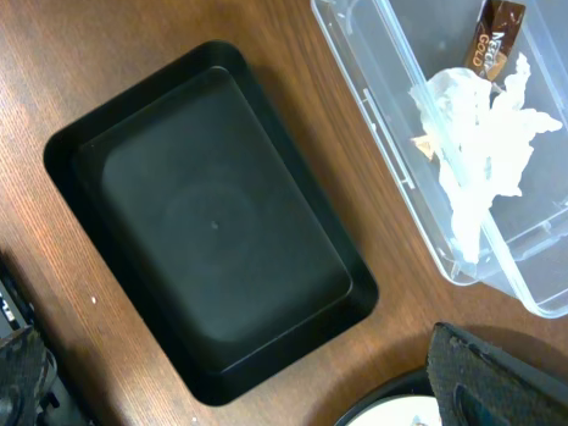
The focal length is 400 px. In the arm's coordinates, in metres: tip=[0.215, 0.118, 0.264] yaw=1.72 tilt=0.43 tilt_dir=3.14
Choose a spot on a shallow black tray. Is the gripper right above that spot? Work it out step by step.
Shallow black tray: pixel (181, 175)
Where the gripper would land: (218, 233)
Gap right in the picture ≈ -0.035 m
Gap up in the picture ≈ 0.054 m
Picture right, in the arm's axes = (cos(yaw), sin(yaw)) = (cos(1.72), sin(1.72)) = (-0.149, 0.989)
Picture up, in the arm's axes = (-sin(yaw), cos(yaw)) = (-0.989, -0.149)
Move = gap right × picture right + gap up × picture up = -0.035 × (-0.149, 0.989) + 0.054 × (-0.989, -0.149) = (-0.048, -0.043) m
Goal = tip + move = (0.215, 0.118) + (-0.048, -0.043) = (0.167, 0.075) m
Distance to move = √((-0.048)² + (-0.043)²) = 0.064 m
Lined up (within 0.02 m)? 0.064 ≥ 0.02, so no
